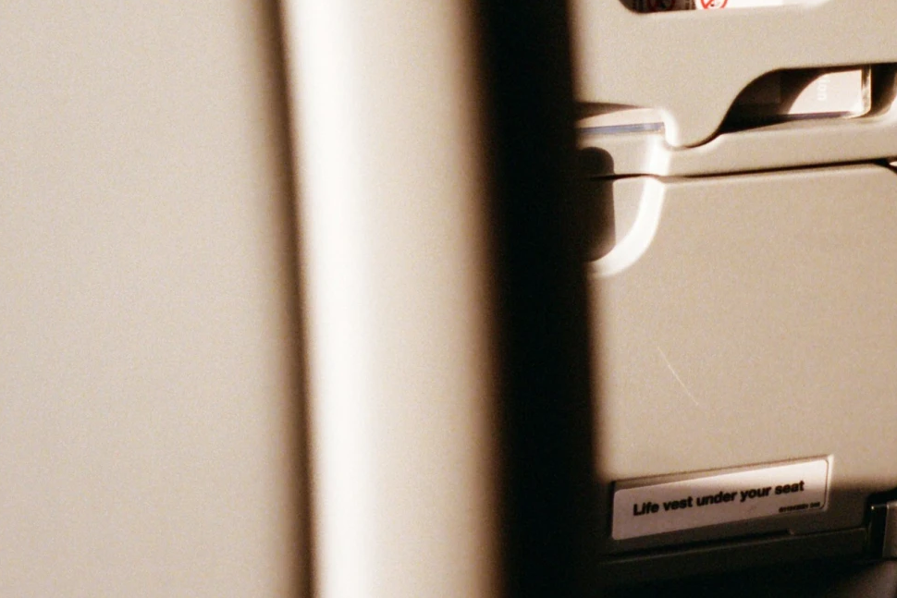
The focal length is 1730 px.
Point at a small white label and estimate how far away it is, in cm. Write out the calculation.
Position in the image: (718, 500)
Opposite edges: (611, 518), (825, 482)
Size in the image = sqrt((825 - 611)**2 + (518 - 482)**2) = 217 px
Real size ~ 13.9 cm
Distance from the camera = focal length * real size / size in the image = 1730 * 13.9 / 217 = 110.8 cm
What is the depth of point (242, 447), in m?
0.400
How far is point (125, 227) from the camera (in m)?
0.394
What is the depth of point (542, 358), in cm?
41.6
